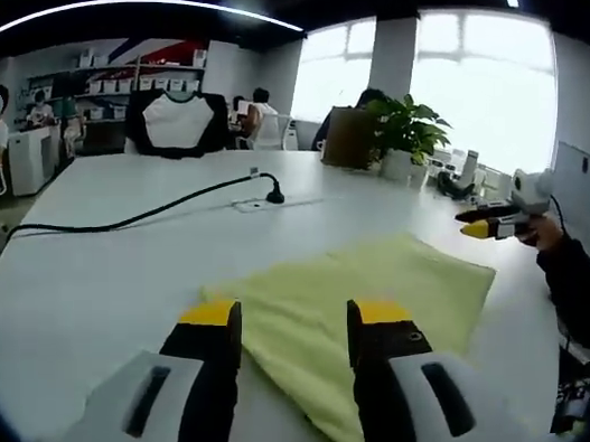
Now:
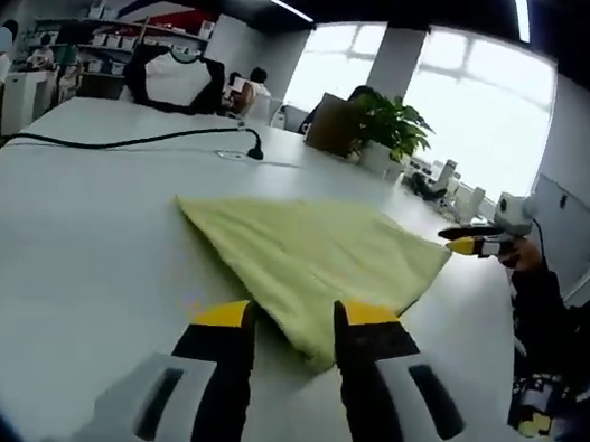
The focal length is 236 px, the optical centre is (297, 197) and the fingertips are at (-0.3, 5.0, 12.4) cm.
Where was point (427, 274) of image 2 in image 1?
[473, 307]
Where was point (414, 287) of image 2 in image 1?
[460, 327]
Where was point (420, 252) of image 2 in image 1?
[465, 282]
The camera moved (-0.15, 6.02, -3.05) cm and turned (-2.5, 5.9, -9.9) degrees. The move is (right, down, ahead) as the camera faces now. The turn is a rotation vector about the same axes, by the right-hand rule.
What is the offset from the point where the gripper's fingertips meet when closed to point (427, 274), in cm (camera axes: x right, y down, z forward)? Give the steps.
Match in image 1: (473, 307)
Lens distortion: too large to triangulate
Estimated depth ~ 26.4 cm
Right of the camera ~ 17.1 cm
Down from the camera ~ 10.2 cm
Offset = (right, down, depth) - fingertips = (17.1, 10.2, 26.4) - (-0.3, 5.0, 12.4) = (17.4, 5.2, 14.0) cm
Between the fingers? no
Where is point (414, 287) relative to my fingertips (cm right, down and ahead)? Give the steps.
Match in image 1: (460, 327)
Lens distortion: too large to triangulate
Estimated depth ~ 23.4 cm
Right of the camera ~ 13.6 cm
Down from the camera ~ 10.4 cm
Offset = (right, down, depth) - fingertips = (13.6, 10.4, 23.4) - (-0.3, 5.0, 12.4) = (13.9, 5.4, 11.0) cm
Between the fingers? no
